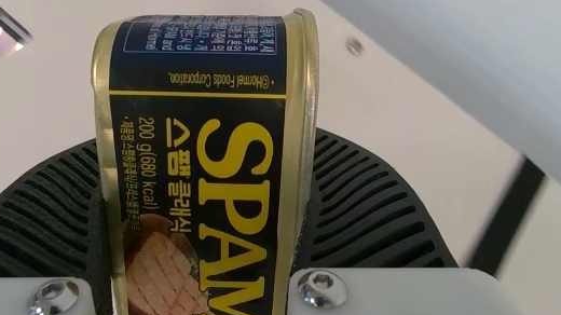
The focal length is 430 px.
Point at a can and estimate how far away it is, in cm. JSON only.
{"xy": [206, 98], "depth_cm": 8.5}
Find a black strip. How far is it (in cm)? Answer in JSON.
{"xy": [494, 244], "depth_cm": 31.3}
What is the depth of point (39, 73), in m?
0.315
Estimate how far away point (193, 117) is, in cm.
8.6
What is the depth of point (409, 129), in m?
0.342
